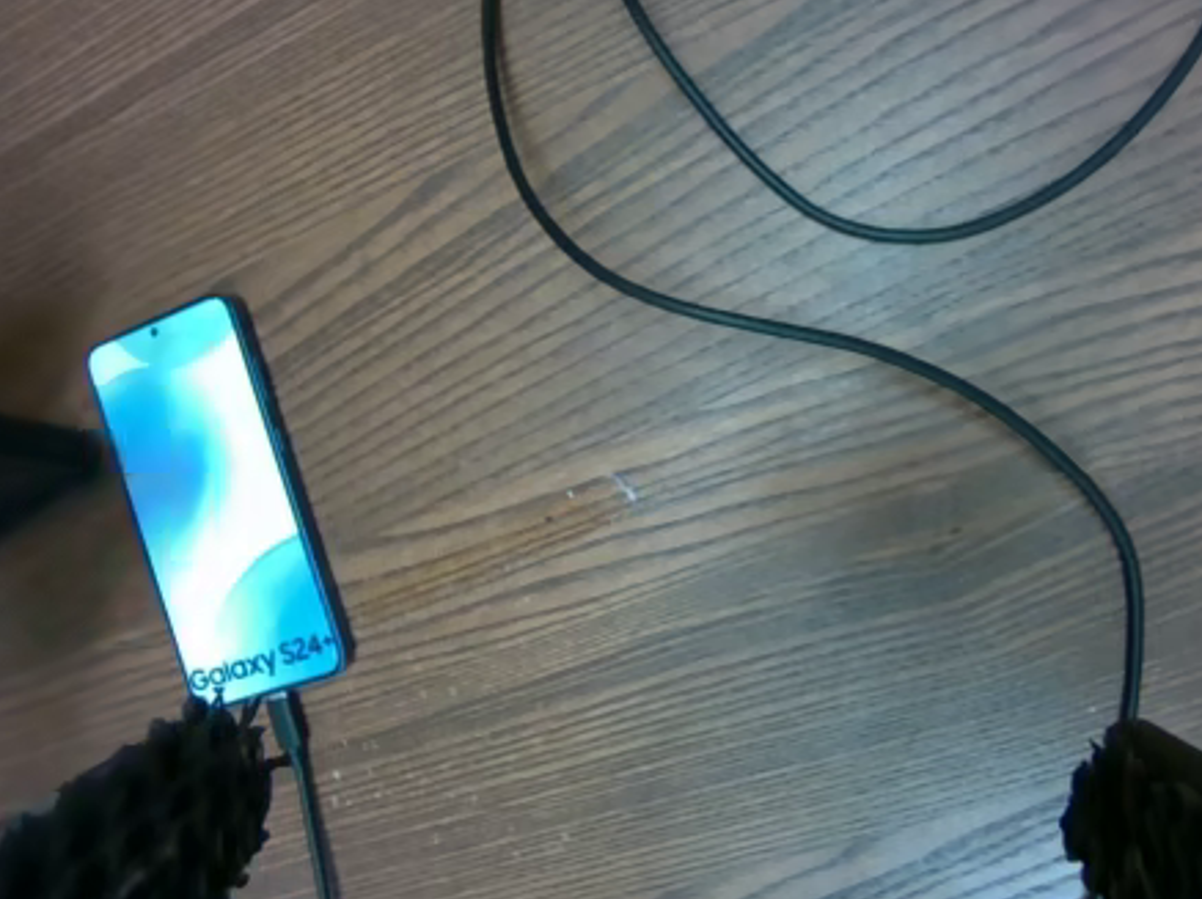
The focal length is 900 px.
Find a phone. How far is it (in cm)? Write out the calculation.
Location: (218, 504)
Edges: (161, 317), (276, 690)
Size in the image = √((276 - 161)² + (690 - 317)²) = 390 px
Real size ≈ 15.6 cm
Depth = focal length · real size / size in the image = 900 · 15.6 / 390 = 36.0 cm
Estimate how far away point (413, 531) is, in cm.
34.6
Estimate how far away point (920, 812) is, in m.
0.31
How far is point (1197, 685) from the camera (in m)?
0.29
